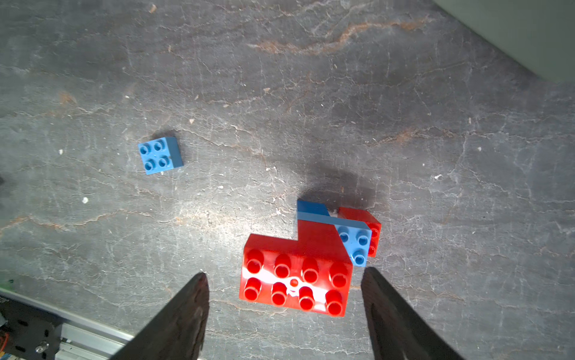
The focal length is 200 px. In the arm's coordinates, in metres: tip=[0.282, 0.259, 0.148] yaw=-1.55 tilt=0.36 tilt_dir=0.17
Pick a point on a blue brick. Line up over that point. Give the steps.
Blue brick: pixel (160, 155)
Spot straight below the gripper: (286, 262)
Offset right in the image ≈ -0.139 m
Offset up in the image ≈ 0.057 m
Image right, in the arm's axes = (cos(yaw), sin(yaw)) = (cos(-1.55), sin(-1.55)) = (0.021, -1.000)
Image up, in the arm's axes = (-sin(yaw), cos(yaw)) = (1.000, 0.021)
Move = offset right × image right + offset up × image up = -0.139 × (0.021, -1.000) + 0.057 × (1.000, 0.021) = (0.054, 0.140) m
Goal = tip + move = (0.282, 0.259) + (0.054, 0.140) = (0.336, 0.399) m
Distance to move = √(0.054² + 0.140²) = 0.150 m
Lined up before the move (within 0.02 m)? 0.150 ≥ 0.02, so no
